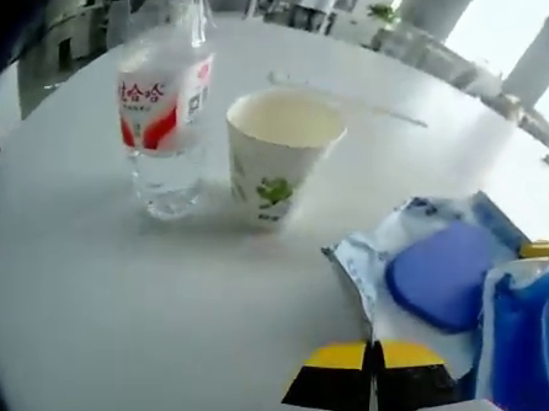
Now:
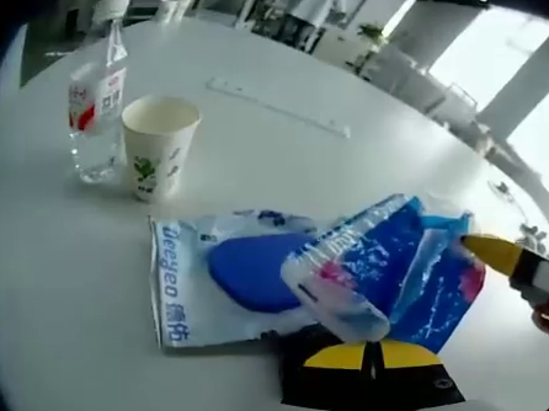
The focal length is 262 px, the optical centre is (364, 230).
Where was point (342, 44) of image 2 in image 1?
[355, 27]
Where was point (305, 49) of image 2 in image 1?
[319, 37]
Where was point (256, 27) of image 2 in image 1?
[263, 22]
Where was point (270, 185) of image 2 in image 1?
[394, 190]
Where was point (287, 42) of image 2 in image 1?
[299, 32]
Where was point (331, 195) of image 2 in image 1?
[446, 192]
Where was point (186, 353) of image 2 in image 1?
hidden
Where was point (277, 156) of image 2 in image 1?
[384, 156]
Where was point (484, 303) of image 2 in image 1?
out of view
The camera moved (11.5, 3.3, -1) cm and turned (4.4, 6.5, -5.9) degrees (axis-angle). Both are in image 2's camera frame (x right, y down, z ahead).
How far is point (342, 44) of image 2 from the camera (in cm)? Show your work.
Match in image 1: (355, 27)
Lens distortion: too large to triangulate
Depth: about 247.0 cm
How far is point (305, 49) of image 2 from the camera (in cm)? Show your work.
Match in image 1: (319, 37)
Lens distortion: too large to triangulate
Depth: about 237.2 cm
